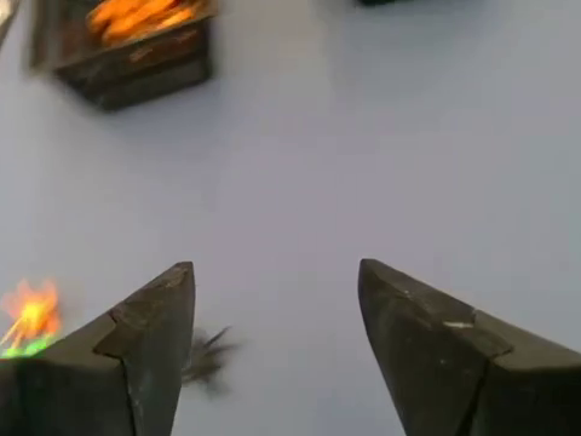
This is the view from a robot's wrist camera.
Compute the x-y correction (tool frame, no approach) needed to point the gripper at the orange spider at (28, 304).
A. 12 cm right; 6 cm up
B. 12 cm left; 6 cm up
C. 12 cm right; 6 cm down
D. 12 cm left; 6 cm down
D.
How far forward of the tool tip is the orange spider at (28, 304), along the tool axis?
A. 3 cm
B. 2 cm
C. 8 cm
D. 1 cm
C.
